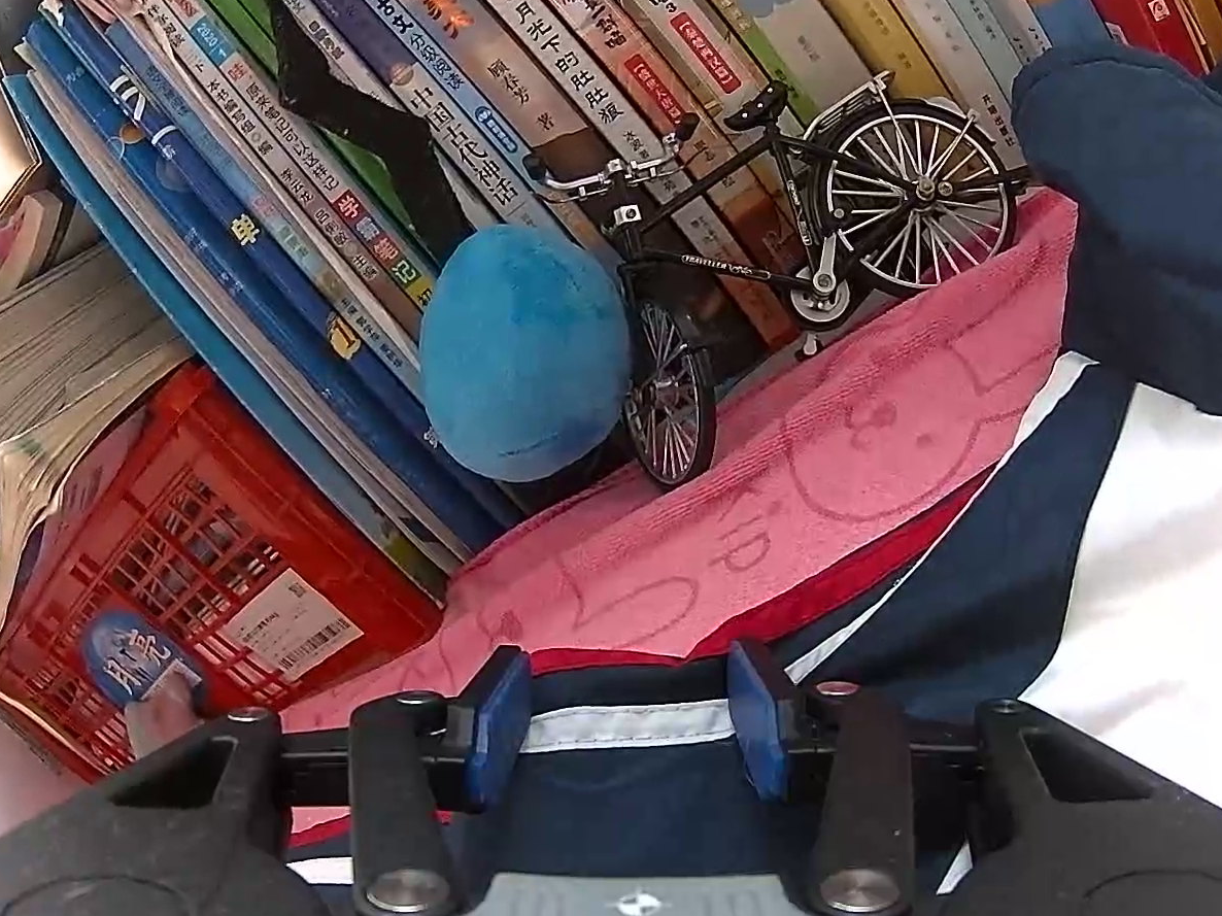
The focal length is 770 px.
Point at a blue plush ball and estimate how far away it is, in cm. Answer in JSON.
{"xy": [522, 323], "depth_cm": 21.3}
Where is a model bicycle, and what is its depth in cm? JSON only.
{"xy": [900, 192], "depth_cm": 22.1}
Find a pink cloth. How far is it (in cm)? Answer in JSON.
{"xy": [848, 443], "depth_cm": 20.2}
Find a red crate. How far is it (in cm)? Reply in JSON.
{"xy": [207, 560], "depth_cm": 28.3}
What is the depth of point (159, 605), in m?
0.30
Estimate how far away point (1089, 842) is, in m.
0.06
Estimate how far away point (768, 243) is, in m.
0.25
